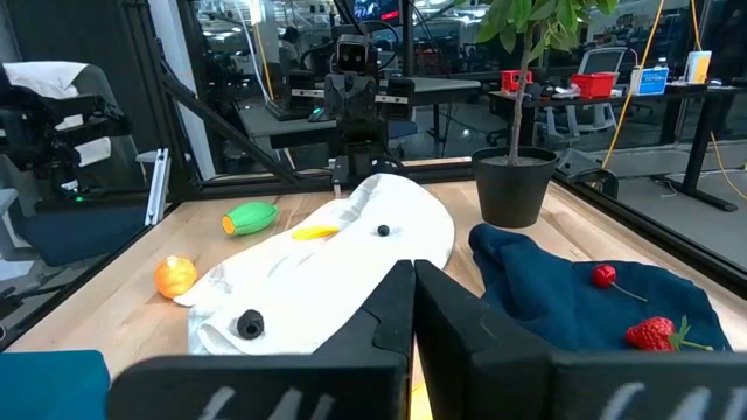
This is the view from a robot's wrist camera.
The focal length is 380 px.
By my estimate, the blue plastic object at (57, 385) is 26.1 centimetres from the camera.
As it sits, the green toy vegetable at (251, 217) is 3.5 centimetres tall.
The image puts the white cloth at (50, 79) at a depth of 150.7 centimetres.
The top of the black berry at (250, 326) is 4.0 centimetres above the table.
